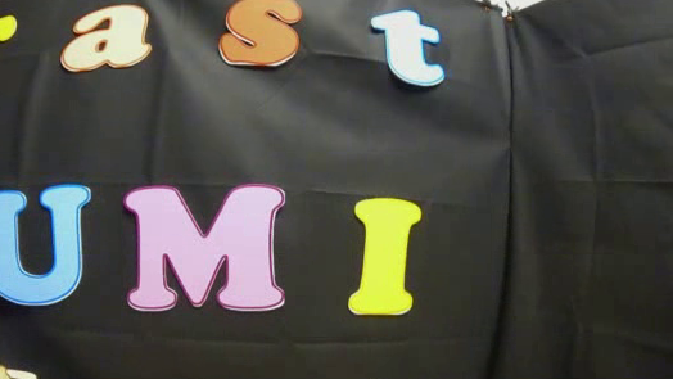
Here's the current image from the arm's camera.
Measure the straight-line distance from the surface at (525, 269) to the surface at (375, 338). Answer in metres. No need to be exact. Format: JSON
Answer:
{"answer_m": 0.47}
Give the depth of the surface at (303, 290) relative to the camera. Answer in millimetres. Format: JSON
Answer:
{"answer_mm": 901}
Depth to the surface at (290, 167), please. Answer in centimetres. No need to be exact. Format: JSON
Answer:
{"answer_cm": 96}
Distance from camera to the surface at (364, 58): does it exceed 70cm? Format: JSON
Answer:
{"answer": true}
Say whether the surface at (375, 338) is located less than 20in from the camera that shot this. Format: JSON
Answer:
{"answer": false}
